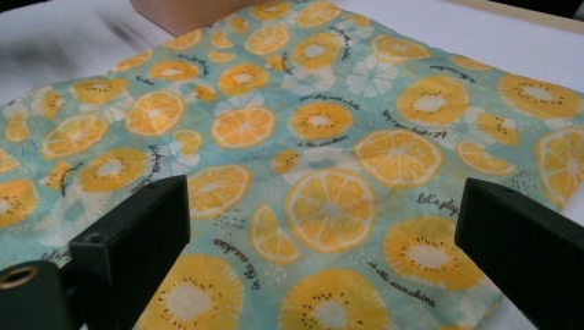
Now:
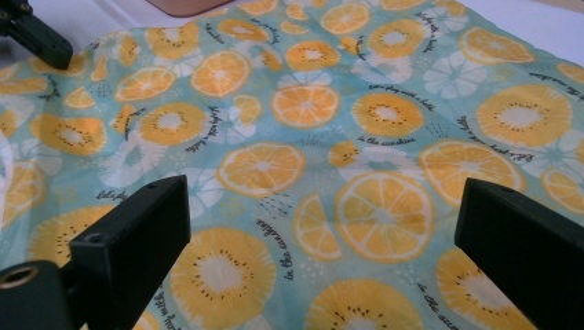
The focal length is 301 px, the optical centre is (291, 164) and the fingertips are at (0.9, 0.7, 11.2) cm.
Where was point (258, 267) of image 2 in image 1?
[224, 285]
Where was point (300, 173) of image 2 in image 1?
[247, 186]
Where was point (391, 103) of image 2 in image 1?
[322, 110]
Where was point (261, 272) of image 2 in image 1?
[228, 290]
